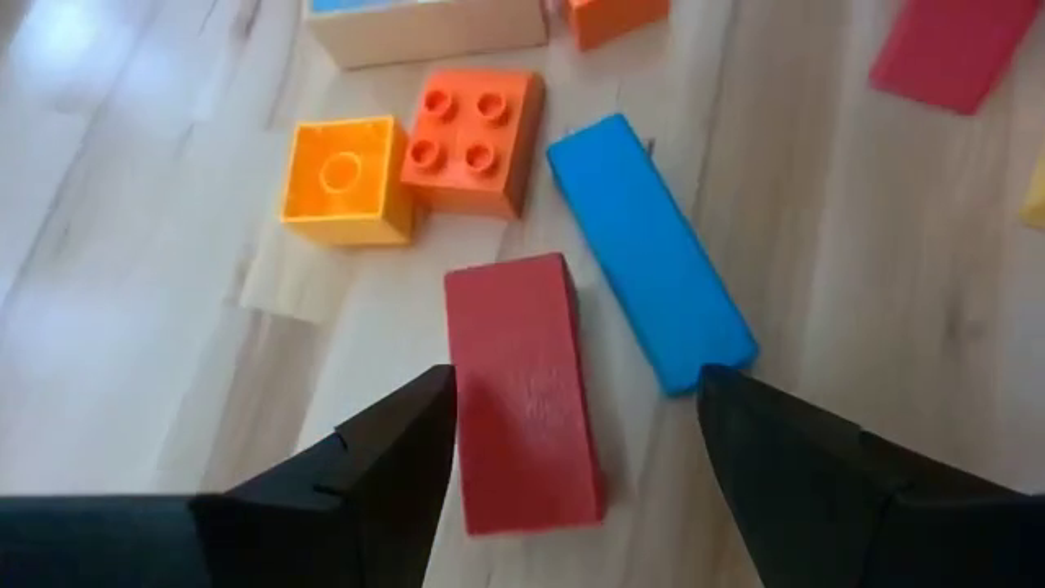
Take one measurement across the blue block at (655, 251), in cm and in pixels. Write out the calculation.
Physical size ≈ 2.5 cm
Endpoints: (606, 277), (693, 232)
Size in pixels = √((693 - 606)² + (277 - 232)²) = 98 px
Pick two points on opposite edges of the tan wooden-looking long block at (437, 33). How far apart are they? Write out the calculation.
Physical size ≈ 7.6 cm
Endpoints: (314, 35), (546, 32)
Size in pixels = √((546 - 314)² + (35 - 32)²) = 232 px
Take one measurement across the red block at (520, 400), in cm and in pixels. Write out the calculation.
Physical size ≈ 5.9 cm
Endpoints: (503, 263), (536, 529)
Size in pixels = √((536 - 503)² + (529 - 263)²) = 268 px
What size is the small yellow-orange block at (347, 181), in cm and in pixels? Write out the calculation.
Physical size ≈ 3.5 cm
Endpoints: (347, 121), (347, 244)
Size in pixels = 244 - 121 = 123 px
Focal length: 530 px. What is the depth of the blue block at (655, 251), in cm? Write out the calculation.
Distance from the camera = focal length · physical size / size in pixels = 530 · 2.5 / 98 = 13.5 cm
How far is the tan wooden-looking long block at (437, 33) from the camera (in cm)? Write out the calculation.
Distance from the camera = focal length · physical size / size in pixels = 530 · 7.6 / 232 = 17.4 cm
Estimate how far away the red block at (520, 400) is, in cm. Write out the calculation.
Distance from the camera = focal length · physical size / size in pixels = 530 · 5.9 / 268 = 11.7 cm
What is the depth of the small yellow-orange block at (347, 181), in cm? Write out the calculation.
Distance from the camera = focal length · physical size / size in pixels = 530 · 3.5 / 123 = 15.1 cm
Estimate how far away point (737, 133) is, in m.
0.15
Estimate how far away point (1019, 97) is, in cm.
14.3
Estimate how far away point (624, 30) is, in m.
0.17
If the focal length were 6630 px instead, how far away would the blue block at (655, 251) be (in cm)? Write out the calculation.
Distance from the camera = focal length · physical size / size in pixels = 6630 · 2.5 / 98 = 169.1 cm
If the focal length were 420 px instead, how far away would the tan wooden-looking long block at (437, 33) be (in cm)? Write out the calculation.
Distance from the camera = focal length · physical size / size in pixels = 420 · 7.6 / 232 = 13.8 cm
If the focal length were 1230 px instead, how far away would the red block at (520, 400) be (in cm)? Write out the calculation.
Distance from the camera = focal length · physical size / size in pixels = 1230 · 5.9 / 268 = 27.1 cm
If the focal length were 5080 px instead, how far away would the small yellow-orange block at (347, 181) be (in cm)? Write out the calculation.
Distance from the camera = focal length · physical size / size in pixels = 5080 · 3.5 / 123 = 144.6 cm
